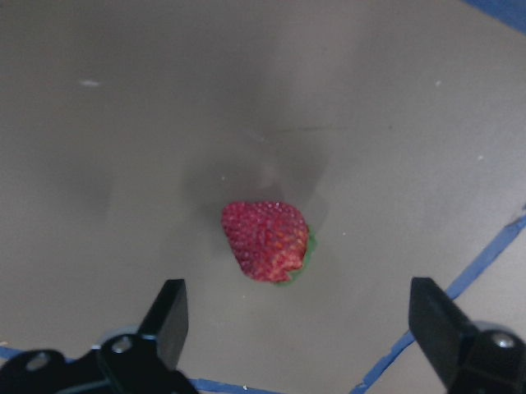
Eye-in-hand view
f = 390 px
(1) How wide should I open the fingers to get around the strawberry?
A) 33 mm
B) 57 mm
C) 19 mm
Solution: A)
